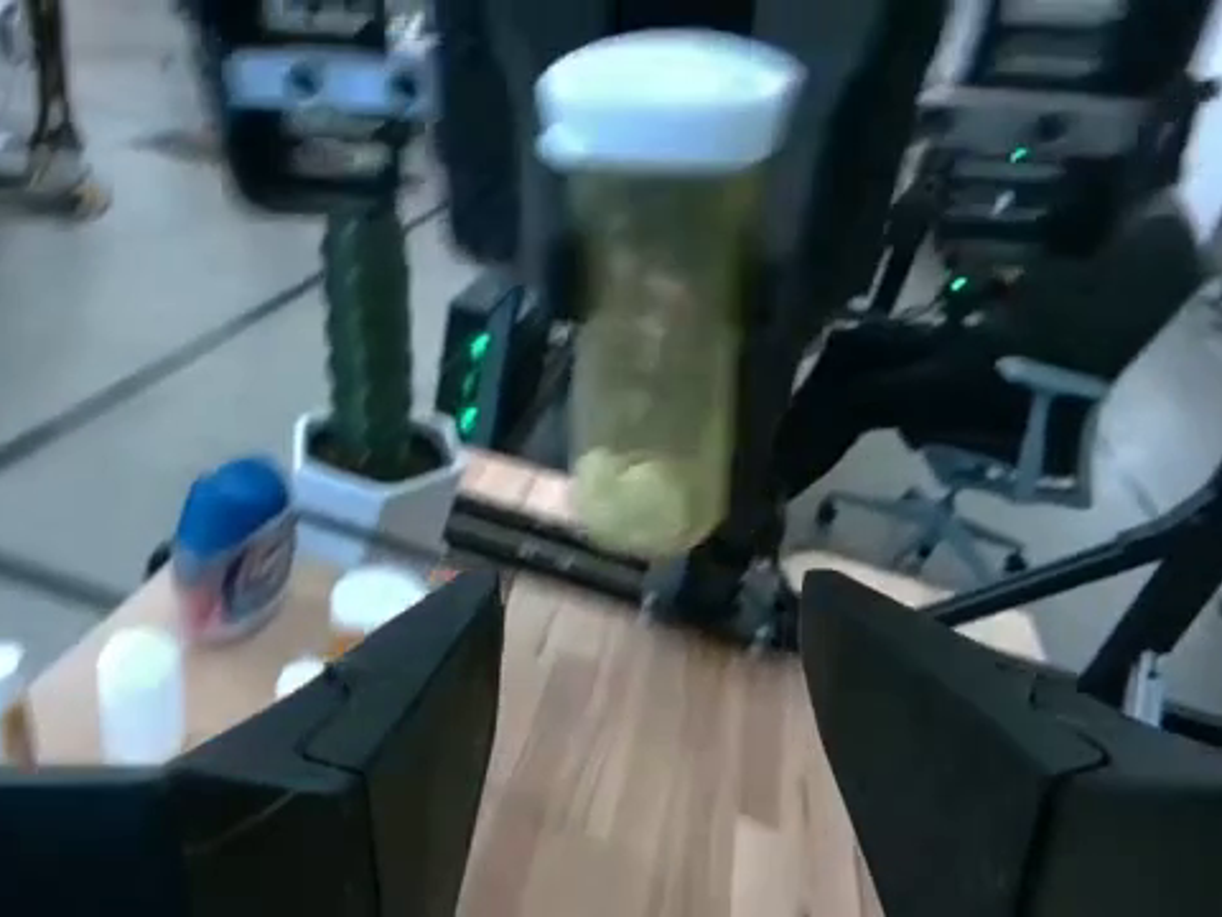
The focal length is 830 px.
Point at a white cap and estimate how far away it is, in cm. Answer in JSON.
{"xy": [143, 661], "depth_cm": 35.6}
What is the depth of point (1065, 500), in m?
2.269
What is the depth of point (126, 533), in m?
1.904
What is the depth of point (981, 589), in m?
0.719
